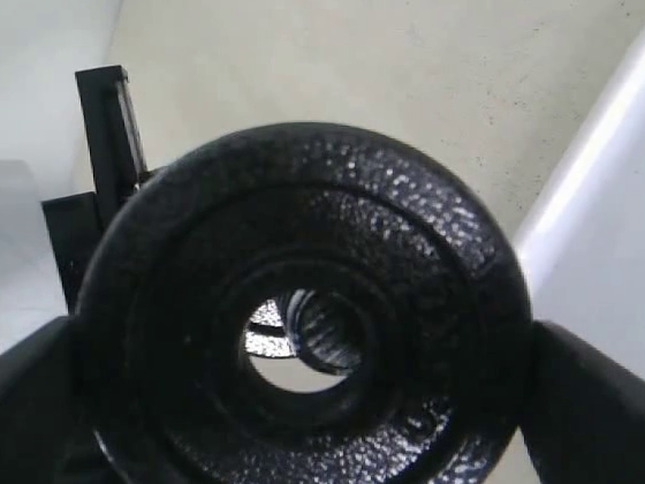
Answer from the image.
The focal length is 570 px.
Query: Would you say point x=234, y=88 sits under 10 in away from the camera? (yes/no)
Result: no
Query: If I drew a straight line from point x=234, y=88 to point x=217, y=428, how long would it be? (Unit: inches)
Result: That's roughly 18.6 in.
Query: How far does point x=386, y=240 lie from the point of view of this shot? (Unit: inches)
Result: About 3.6 in.
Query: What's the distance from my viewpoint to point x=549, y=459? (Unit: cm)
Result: It's about 9.3 cm away.
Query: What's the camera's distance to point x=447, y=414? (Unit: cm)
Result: It's about 9.4 cm away.
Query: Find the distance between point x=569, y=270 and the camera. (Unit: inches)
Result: The depth is 10.5 in.
